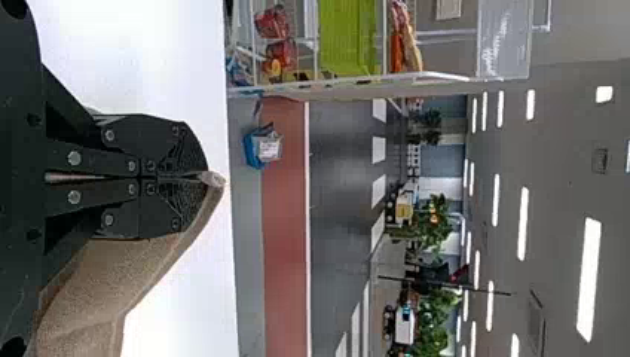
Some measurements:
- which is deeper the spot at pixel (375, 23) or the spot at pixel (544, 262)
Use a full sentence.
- In terms of distance to the camera, between the spot at pixel (375, 23) and the spot at pixel (544, 262) the larger belongs to the spot at pixel (544, 262).
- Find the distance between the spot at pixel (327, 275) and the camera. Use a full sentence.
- The spot at pixel (327, 275) is at a depth of 12.6 ft.
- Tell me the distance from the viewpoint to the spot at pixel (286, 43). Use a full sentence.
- Looking through the camera, the spot at pixel (286, 43) is about 4.7 ft away.
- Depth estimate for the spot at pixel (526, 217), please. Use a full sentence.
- The estimated depth of the spot at pixel (526, 217) from the camera is 18.0 ft.
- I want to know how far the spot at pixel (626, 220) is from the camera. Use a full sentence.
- The distance from the camera to the spot at pixel (626, 220) comes out to 9.0 ft.
